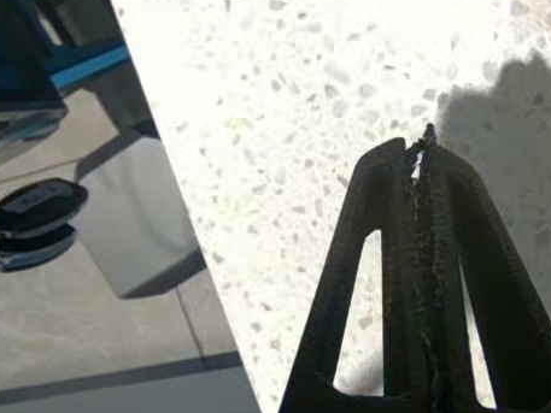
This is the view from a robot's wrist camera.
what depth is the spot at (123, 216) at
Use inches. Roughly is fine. 37
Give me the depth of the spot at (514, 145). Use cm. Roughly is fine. 19
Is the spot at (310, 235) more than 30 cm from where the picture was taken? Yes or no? no
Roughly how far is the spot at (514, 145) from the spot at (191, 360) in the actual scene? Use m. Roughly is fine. 1.09
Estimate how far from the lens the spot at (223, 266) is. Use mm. 230
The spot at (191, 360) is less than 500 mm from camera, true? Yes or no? no
